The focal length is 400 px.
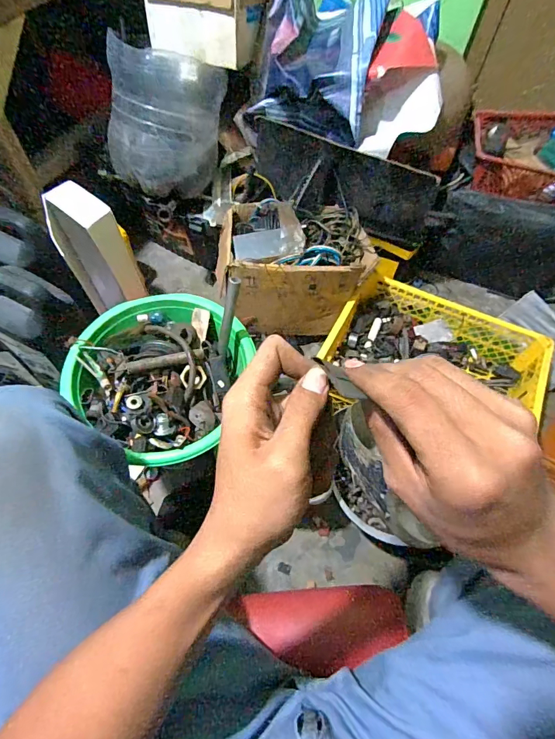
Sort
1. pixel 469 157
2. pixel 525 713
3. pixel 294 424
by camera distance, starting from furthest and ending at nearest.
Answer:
pixel 469 157 > pixel 525 713 > pixel 294 424

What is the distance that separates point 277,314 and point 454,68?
64.3cm

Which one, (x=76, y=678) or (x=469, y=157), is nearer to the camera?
(x=76, y=678)

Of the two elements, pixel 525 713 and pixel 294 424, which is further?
pixel 525 713

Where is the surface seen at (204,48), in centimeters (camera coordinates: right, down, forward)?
(-14.2, -63.0, 77.7)

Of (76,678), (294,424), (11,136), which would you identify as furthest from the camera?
(11,136)

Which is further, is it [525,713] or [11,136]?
[11,136]

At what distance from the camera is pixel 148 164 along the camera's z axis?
0.868 m

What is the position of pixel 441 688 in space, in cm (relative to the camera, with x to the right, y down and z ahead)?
(14.6, 28.4, 35.2)

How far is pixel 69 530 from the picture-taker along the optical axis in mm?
325

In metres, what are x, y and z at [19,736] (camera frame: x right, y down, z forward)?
(-0.158, 0.225, 0.243)

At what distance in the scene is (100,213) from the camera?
2.330ft

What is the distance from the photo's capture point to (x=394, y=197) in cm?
89.2

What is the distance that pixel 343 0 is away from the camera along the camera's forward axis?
34.38 inches

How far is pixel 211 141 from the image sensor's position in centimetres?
89.8

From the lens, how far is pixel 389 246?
946 mm

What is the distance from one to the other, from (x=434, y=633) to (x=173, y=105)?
3.199 feet

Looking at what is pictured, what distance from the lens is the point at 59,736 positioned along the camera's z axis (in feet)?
0.771

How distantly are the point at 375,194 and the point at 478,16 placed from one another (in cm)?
43.1

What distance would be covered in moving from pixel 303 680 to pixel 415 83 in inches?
38.34

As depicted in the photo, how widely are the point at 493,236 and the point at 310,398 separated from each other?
100.2 centimetres

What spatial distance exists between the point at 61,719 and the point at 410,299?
88.6 cm

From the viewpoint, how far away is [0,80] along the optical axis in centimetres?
67.2
